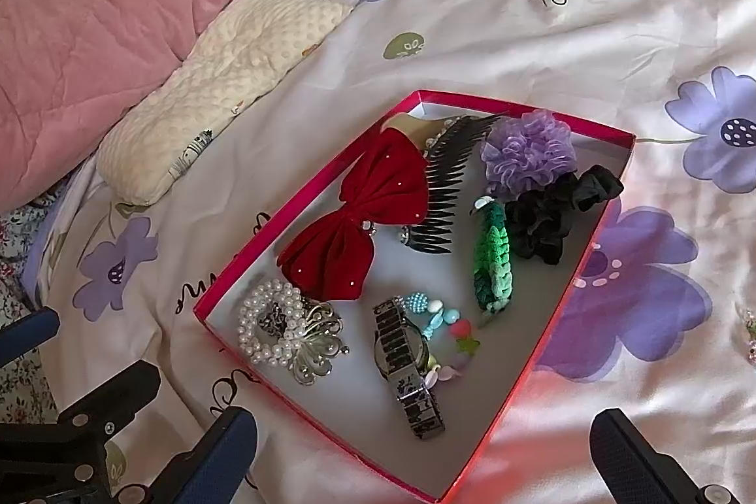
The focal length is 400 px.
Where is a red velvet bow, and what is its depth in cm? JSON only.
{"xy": [326, 262], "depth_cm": 25.6}
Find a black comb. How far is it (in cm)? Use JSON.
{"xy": [445, 159], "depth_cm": 26.6}
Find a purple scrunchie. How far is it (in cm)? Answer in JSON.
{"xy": [526, 153], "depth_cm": 26.3}
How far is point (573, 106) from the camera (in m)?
0.314
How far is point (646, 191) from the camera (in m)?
0.267
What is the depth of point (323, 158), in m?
0.361
